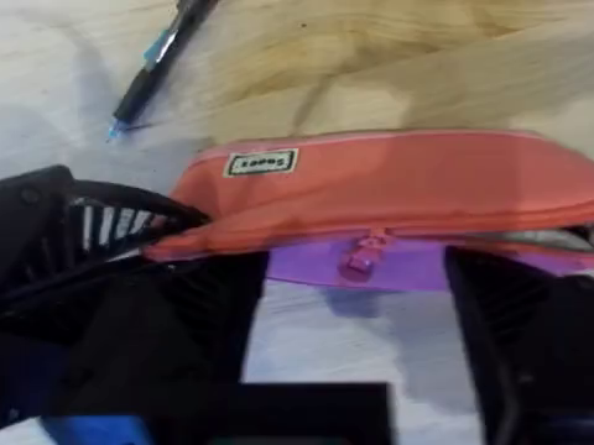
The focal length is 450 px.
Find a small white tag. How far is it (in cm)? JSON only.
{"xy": [276, 161], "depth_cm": 23.0}
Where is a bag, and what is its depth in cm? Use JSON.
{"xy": [355, 202], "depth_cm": 20.1}
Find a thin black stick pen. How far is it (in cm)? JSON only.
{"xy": [166, 48], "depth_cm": 26.4}
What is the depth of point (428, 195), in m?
0.200
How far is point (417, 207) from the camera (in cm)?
19.6
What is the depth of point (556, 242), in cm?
20.4
